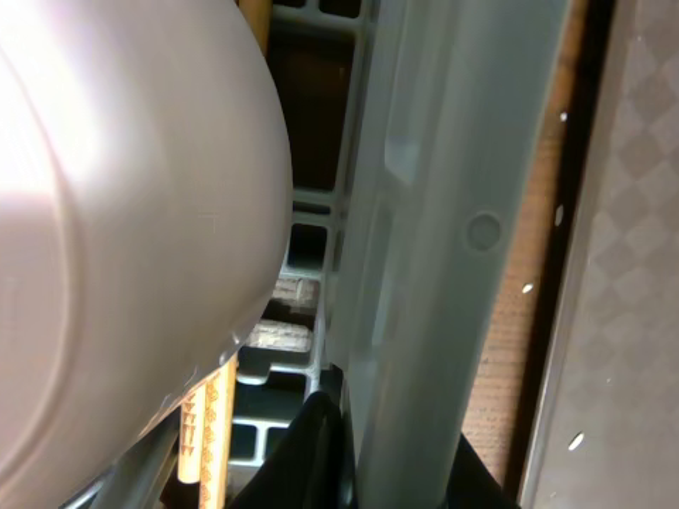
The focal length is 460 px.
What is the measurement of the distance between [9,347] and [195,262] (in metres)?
0.026

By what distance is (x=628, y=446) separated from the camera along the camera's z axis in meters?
0.172

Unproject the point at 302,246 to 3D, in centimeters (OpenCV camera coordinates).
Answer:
(-1.1, -0.2, 13.9)

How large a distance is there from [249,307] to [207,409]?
0.165 feet

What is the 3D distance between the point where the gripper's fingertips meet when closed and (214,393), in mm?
50

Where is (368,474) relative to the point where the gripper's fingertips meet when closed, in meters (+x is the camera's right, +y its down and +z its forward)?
(-0.001, -0.004, -0.032)

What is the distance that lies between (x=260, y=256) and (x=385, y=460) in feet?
0.146

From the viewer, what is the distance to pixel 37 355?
5.8 centimetres

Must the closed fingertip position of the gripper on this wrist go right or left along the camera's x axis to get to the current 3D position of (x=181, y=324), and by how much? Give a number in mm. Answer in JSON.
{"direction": "left", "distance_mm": 29}

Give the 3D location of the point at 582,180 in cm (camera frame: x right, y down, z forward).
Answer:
(7.8, -2.4, 14.2)

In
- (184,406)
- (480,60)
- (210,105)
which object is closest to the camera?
(480,60)

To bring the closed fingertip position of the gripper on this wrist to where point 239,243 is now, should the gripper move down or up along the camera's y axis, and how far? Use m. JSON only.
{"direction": "up", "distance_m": 0.036}

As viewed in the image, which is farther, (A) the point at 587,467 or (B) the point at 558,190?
(A) the point at 587,467

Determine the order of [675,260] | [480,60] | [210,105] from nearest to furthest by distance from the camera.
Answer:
1. [480,60]
2. [210,105]
3. [675,260]

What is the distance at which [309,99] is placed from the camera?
134mm

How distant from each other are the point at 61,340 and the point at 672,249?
0.573ft

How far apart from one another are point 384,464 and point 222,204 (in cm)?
4.6

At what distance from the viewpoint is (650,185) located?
143 mm

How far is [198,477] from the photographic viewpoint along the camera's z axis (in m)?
0.135

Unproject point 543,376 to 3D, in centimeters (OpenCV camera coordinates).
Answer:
(7.4, 4.4, 16.2)

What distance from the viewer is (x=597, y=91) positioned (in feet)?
0.440

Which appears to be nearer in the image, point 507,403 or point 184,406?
point 184,406

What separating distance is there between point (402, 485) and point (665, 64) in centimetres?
14.6

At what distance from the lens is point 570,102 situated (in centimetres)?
13.5

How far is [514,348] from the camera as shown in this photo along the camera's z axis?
158mm

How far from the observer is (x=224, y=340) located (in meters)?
0.090

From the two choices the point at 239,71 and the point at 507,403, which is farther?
the point at 507,403
